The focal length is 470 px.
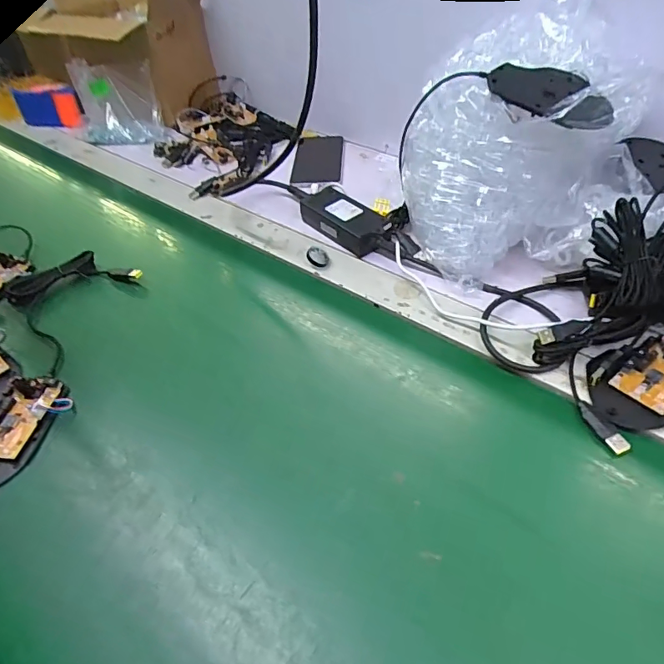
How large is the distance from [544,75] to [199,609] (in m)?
0.511

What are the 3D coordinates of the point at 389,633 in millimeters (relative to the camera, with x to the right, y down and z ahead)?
(35, 183, 287)

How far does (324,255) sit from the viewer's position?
53.1 centimetres

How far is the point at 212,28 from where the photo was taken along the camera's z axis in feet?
2.552

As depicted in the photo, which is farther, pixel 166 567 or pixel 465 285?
pixel 465 285

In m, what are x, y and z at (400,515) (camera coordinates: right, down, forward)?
(0.048, 0.128, 0.330)

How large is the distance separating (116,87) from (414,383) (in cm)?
69.1

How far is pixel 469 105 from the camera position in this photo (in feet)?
1.383

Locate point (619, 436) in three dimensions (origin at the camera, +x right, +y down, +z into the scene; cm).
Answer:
(21.9, 8.0, 35.9)

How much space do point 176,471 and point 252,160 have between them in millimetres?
490

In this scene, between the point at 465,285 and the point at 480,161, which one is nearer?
the point at 480,161

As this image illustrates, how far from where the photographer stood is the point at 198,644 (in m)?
0.290

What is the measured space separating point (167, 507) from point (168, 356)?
5.83 inches

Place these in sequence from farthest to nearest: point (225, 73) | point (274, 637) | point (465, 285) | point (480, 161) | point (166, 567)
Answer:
point (225, 73)
point (465, 285)
point (480, 161)
point (166, 567)
point (274, 637)

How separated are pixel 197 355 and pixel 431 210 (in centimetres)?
27.8

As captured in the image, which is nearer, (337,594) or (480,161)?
(337,594)

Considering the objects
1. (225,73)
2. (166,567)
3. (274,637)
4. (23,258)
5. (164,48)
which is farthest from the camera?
(225,73)

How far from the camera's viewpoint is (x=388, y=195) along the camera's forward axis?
2.047ft

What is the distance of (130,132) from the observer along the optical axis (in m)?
0.768

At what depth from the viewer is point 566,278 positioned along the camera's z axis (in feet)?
1.557

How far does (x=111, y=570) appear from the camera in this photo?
33.5cm

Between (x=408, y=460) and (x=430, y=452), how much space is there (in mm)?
19

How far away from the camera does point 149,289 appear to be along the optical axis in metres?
0.519
